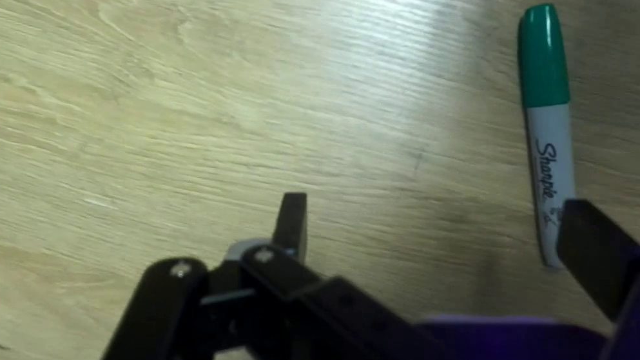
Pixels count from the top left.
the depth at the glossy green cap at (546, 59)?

approx. 0.230 m

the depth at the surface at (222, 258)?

approx. 0.278 m

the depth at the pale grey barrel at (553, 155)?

approx. 0.233 m

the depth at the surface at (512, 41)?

approx. 0.247 m

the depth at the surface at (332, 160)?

approx. 0.264 m

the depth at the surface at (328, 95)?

approx. 0.260 m

